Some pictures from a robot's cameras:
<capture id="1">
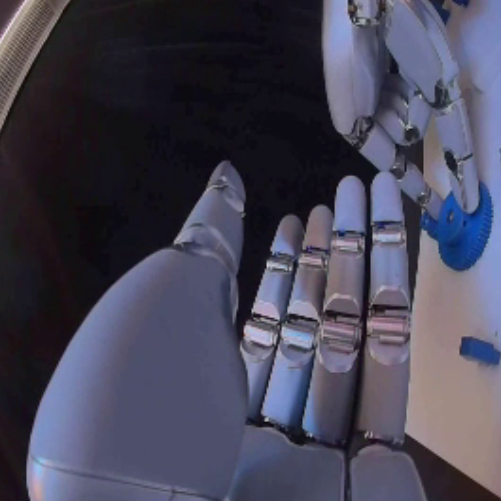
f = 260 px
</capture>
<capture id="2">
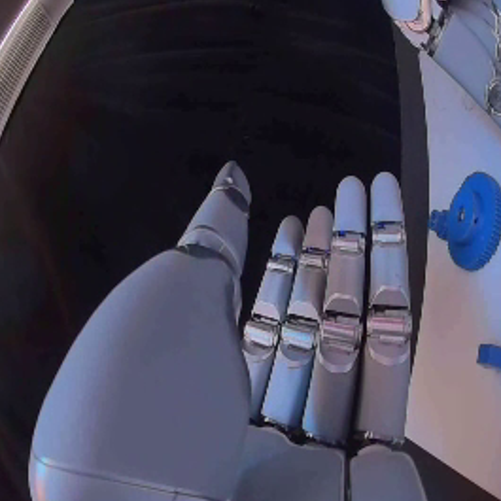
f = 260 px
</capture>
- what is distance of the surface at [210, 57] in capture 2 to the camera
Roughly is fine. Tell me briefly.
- Roughly 70 cm from the viewpoint.
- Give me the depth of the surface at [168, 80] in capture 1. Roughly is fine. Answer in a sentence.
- It's about 69 cm away.
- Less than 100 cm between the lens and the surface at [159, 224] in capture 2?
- yep
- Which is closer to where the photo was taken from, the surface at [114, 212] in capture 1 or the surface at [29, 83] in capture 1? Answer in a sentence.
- The surface at [114, 212] in capture 1 is nearer.
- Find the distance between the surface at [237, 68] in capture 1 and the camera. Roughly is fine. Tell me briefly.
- 67 cm, roughly.
